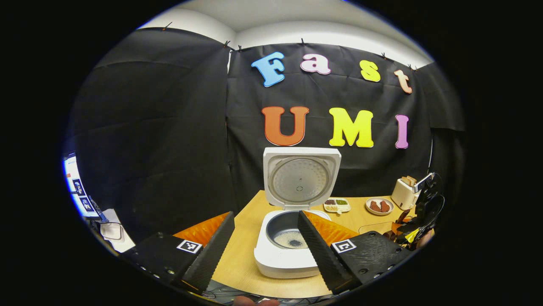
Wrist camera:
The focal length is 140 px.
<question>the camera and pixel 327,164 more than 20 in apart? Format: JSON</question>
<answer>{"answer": false}</answer>
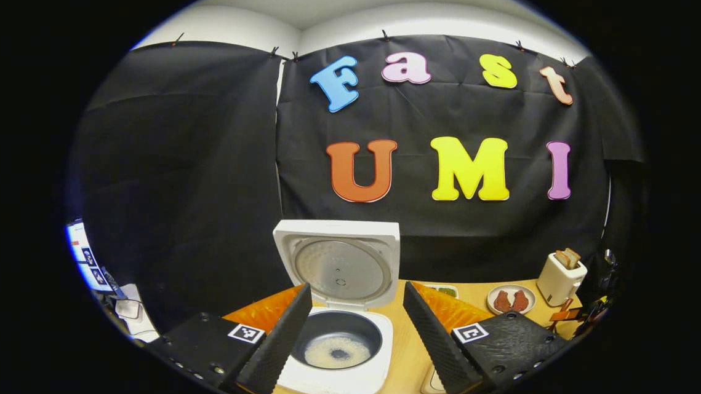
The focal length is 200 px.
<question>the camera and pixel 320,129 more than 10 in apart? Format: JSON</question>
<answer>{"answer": true}</answer>
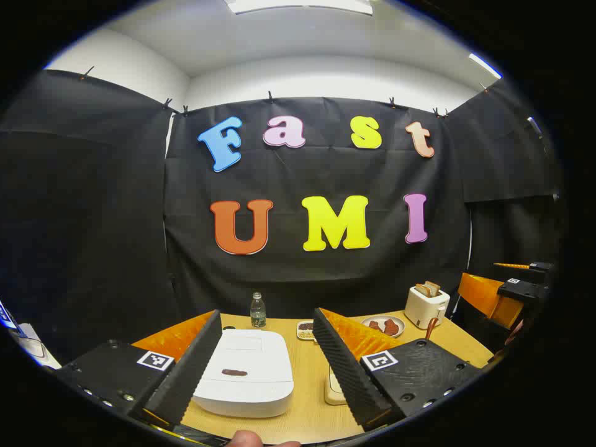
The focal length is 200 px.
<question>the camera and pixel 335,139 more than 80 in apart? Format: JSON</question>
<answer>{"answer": false}</answer>
